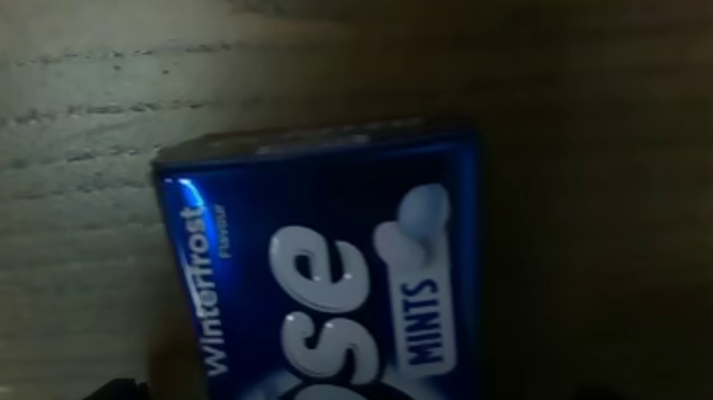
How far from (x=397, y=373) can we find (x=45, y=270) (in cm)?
6.1

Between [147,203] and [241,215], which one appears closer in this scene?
[241,215]

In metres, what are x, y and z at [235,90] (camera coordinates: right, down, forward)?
(-0.018, -0.017, 0.098)

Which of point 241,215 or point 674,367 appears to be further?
point 674,367

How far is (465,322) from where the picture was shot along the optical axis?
8.4 centimetres

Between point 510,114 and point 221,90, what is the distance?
4.4 cm

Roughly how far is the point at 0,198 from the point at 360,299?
2.43 inches

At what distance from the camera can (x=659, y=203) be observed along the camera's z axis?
0.099 m

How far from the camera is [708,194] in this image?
0.322 ft

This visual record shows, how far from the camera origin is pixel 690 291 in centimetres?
10.2

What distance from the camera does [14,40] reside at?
0.315 feet

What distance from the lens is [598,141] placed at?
9.7 cm

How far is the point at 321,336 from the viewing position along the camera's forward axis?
0.278 ft

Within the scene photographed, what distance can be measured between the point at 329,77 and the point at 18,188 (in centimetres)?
5.3

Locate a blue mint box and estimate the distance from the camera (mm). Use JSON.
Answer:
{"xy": [335, 342], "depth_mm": 85}

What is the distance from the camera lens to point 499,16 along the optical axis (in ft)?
0.303

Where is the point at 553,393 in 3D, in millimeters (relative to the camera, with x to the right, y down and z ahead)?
(33, 33, 107)
